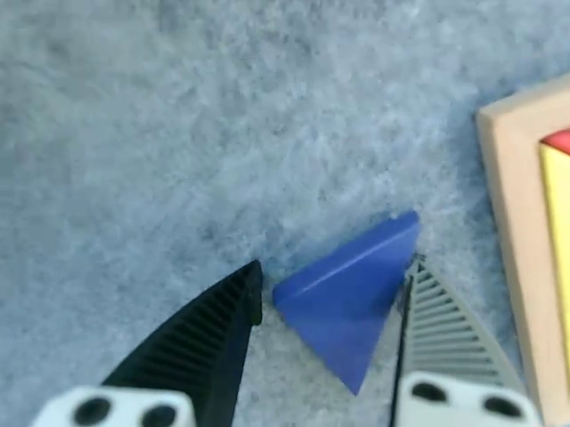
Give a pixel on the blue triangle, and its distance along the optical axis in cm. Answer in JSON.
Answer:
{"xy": [351, 298], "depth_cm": 12.4}

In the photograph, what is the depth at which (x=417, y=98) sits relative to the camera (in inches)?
3.92

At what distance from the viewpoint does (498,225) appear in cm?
11.3

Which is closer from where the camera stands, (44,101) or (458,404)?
(458,404)

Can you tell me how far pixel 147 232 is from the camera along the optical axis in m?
0.12

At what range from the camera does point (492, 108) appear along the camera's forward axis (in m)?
0.10

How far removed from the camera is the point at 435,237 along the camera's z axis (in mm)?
119

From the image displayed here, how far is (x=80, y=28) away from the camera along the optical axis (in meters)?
0.10

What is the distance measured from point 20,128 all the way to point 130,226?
0.123 feet

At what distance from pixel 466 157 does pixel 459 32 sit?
3.1 centimetres

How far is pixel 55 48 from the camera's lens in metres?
0.10

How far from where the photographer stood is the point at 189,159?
0.355 feet

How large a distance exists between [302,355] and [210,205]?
66mm

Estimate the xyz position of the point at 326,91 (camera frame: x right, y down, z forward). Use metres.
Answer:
(0.010, -0.030, 0.100)

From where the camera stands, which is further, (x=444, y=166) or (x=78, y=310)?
(x=78, y=310)

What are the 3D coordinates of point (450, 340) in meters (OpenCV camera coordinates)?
(0.036, 0.028, 0.090)

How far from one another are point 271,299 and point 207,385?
52mm

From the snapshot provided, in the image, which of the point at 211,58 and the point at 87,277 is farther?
the point at 87,277
